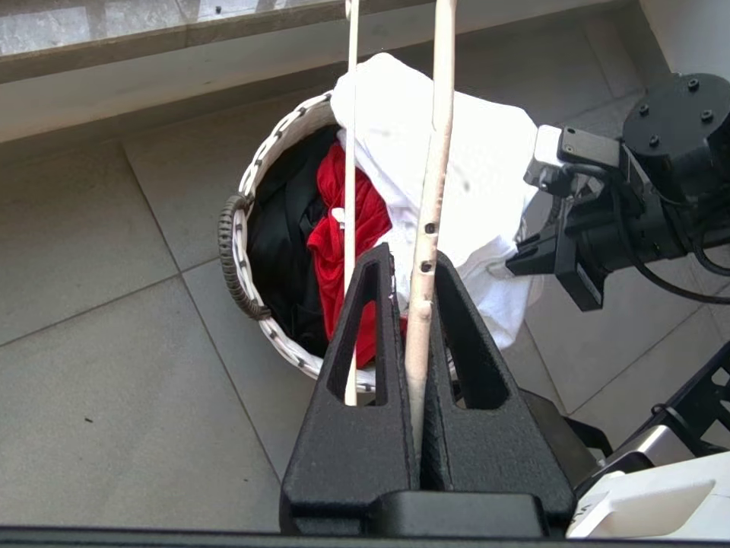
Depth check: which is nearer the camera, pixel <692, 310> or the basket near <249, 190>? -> basket near <249, 190>
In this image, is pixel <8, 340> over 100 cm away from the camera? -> No
